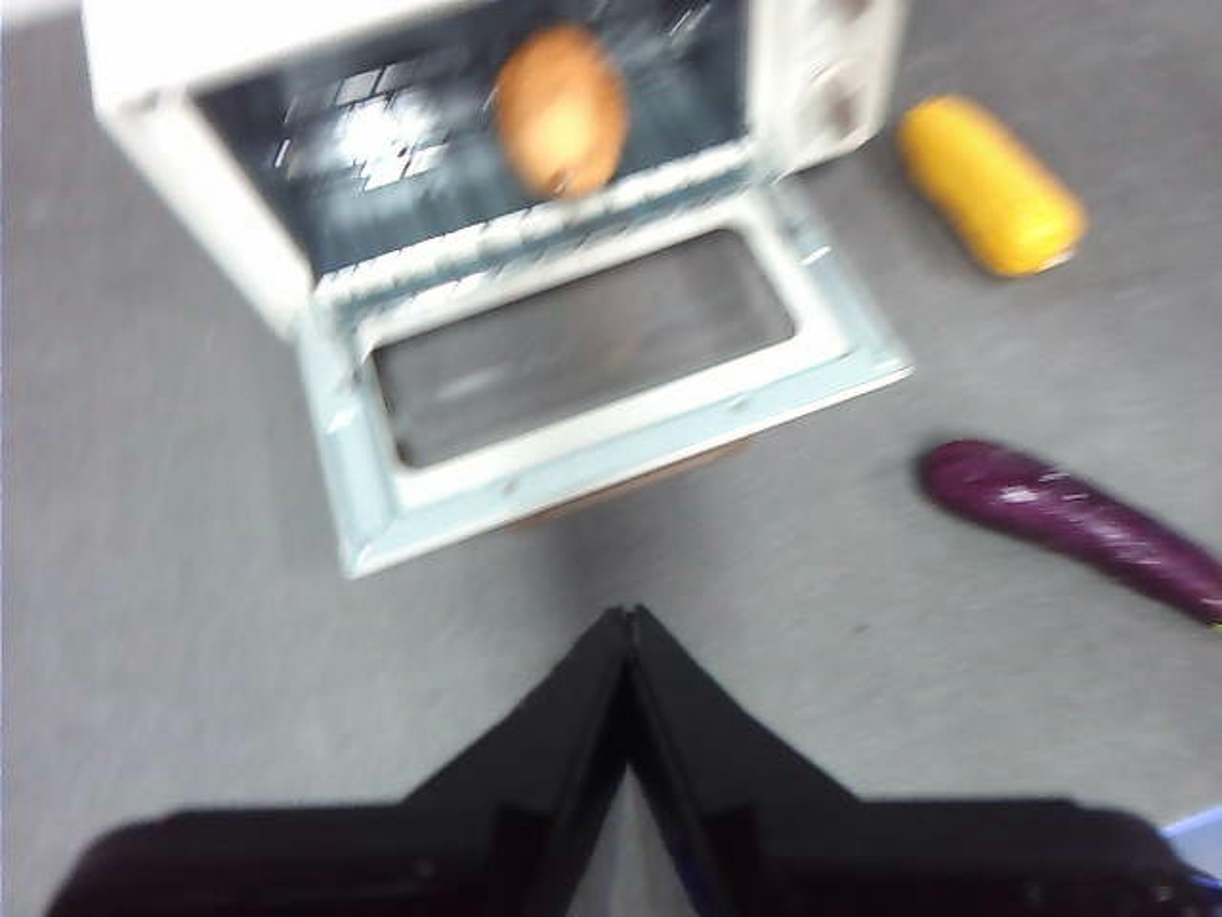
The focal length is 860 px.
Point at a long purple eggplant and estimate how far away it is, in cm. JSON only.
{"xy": [986, 482], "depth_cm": 41.7}
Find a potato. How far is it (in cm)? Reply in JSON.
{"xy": [562, 104], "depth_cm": 41.4}
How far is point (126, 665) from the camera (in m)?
0.46
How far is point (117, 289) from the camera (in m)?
0.57
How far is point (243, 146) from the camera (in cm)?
41.1
